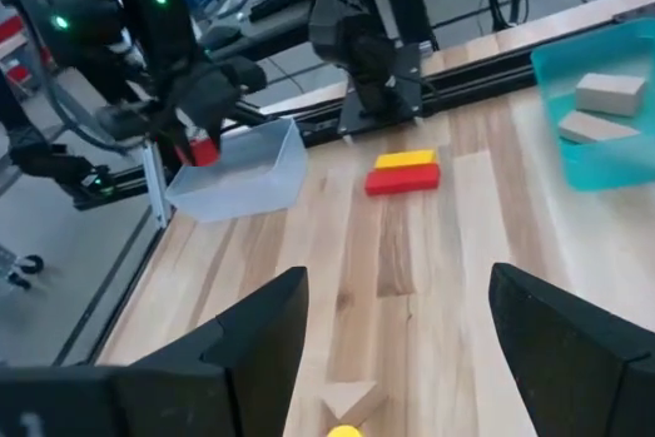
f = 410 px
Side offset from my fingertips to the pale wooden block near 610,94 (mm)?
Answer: Right by 260 millimeters
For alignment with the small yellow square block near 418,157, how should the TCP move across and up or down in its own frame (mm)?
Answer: Right by 61 millimeters, then down by 56 millimeters
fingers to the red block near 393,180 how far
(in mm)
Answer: 389 millimeters
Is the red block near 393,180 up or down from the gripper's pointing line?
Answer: Down
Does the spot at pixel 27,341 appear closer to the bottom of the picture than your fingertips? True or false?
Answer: True
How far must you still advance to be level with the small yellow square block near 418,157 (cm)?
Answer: 40.3 centimeters
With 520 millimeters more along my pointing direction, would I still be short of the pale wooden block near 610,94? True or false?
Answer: False
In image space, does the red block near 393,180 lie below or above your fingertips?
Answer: Above
